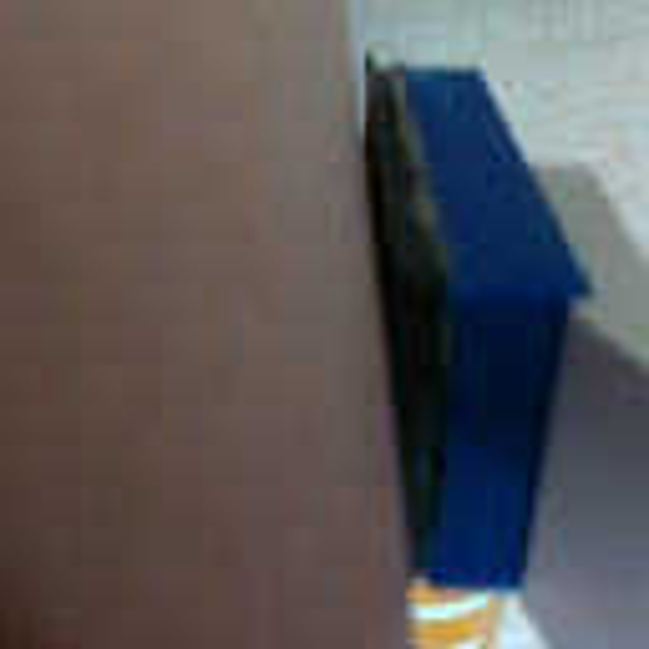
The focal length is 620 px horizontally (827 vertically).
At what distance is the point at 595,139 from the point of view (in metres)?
0.130

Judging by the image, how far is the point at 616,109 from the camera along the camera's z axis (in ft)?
0.416

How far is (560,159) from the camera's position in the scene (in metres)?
0.131

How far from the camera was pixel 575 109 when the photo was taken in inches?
4.95

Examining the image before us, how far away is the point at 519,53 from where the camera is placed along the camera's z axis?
12.0 centimetres

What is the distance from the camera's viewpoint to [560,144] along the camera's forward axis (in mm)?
129

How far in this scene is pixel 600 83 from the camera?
124mm
